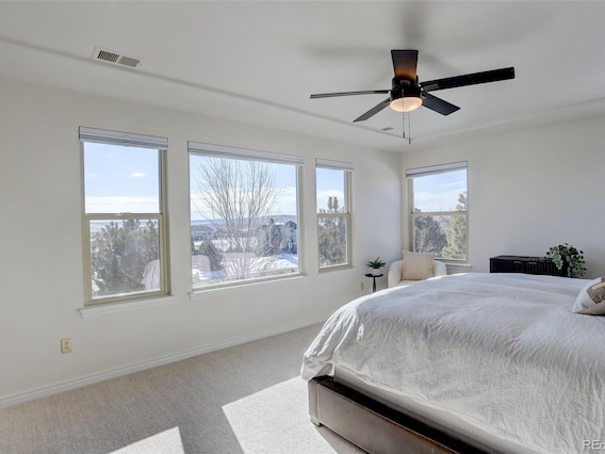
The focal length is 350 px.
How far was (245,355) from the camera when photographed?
3402mm

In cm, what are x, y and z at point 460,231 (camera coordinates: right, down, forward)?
(231, 7, 499)

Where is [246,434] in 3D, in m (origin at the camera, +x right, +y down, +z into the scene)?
(-0.34, 1.27, 2.13)

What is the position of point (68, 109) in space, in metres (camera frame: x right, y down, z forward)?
(-1.89, -0.95, 2.85)

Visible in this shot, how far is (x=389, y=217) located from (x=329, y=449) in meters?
3.95

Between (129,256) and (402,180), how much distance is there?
4161 mm

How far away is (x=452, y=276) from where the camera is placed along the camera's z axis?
2.93 m

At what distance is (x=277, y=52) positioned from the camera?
2355 millimetres

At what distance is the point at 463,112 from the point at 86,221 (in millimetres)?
3787

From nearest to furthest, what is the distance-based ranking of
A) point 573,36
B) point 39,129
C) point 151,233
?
point 573,36, point 39,129, point 151,233

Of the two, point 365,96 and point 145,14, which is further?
point 365,96

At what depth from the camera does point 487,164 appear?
464 cm

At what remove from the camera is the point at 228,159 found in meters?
3.83

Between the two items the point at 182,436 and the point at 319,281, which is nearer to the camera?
the point at 182,436

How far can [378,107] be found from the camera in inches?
98.9

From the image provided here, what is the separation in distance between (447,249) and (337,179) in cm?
198

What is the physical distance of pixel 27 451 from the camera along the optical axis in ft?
6.72

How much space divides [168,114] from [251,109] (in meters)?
0.79

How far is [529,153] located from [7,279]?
543cm

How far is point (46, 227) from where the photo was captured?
9.01ft

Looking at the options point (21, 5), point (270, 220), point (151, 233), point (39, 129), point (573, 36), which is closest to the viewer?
point (21, 5)

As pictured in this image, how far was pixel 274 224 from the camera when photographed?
13.7ft

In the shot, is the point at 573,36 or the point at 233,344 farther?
the point at 233,344
